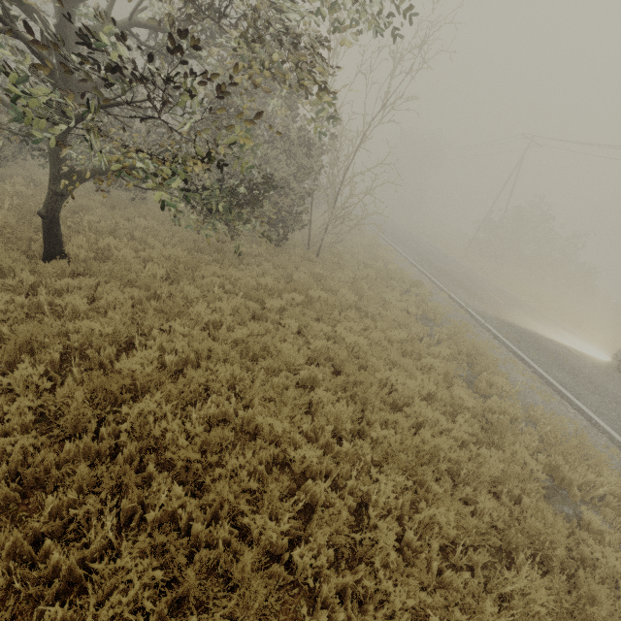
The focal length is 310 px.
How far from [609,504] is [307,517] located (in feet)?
18.6

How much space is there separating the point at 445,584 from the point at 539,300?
23.7 meters

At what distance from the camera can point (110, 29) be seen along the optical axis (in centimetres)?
334

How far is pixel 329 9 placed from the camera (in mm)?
4340

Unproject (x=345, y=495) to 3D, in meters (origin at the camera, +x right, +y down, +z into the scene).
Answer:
(0.50, 2.60, 4.36)

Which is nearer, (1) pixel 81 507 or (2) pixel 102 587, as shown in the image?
(2) pixel 102 587

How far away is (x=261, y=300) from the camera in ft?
28.2

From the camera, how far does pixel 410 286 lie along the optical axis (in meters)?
14.6

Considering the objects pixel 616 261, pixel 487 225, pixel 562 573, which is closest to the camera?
pixel 562 573

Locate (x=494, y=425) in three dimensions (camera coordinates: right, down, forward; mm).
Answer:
(4020, 2514, 6789)

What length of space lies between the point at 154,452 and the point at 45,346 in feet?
8.97

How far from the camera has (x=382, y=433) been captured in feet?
17.1

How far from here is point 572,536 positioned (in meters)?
4.94

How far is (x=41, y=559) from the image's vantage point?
2920 millimetres

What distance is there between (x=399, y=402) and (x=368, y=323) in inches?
129

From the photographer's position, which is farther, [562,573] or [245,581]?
[562,573]

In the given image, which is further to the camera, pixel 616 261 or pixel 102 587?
pixel 616 261

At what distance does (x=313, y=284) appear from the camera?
34.3 ft

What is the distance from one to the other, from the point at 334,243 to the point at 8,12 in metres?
10.4

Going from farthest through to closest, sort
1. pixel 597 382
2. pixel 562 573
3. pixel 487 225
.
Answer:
pixel 487 225
pixel 597 382
pixel 562 573

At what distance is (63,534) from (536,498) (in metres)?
6.66

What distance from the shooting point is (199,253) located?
10336mm

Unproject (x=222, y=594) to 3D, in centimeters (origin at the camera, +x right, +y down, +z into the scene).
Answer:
(-81, 262, 286)
